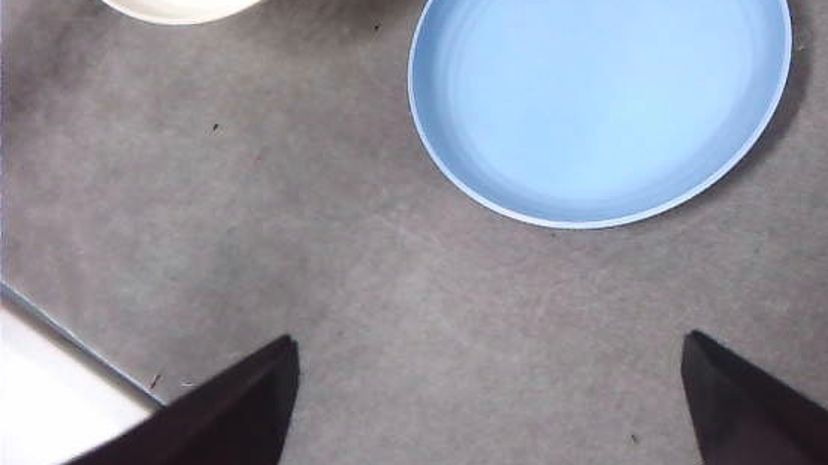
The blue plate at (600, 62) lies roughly twenty-seven centimetres from the fingertips.
